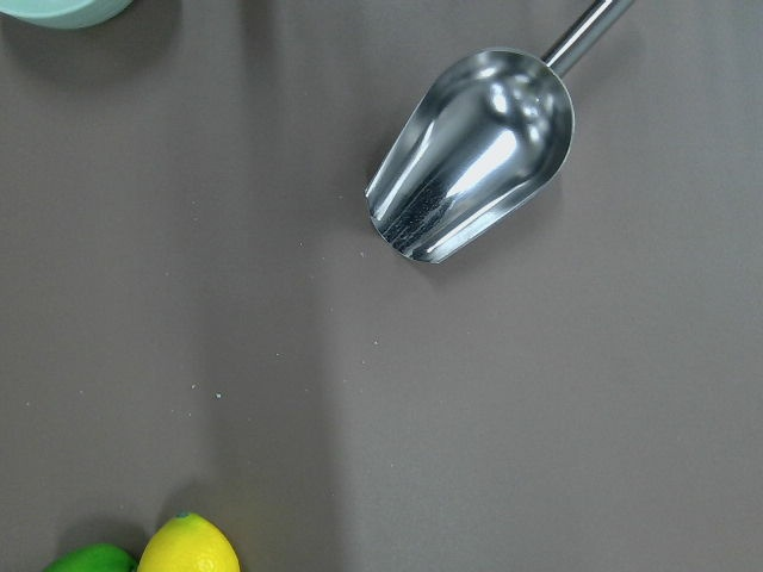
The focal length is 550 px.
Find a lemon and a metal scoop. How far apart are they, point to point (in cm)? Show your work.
Lemon: pixel (188, 545), depth: about 35.1 cm
Metal scoop: pixel (485, 137), depth: about 36.0 cm
Gap across the image: about 32.4 cm
Depth gap = 36.0 - 35.1 = 0.9 cm
Straight-line distance = sqrt(gap across the image^2 + depth gap^2) = sqrt(32.4^2 + 0.9^2) = 32.4 cm
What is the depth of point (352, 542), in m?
0.389
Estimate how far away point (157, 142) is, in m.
0.396
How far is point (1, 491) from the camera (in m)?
0.400
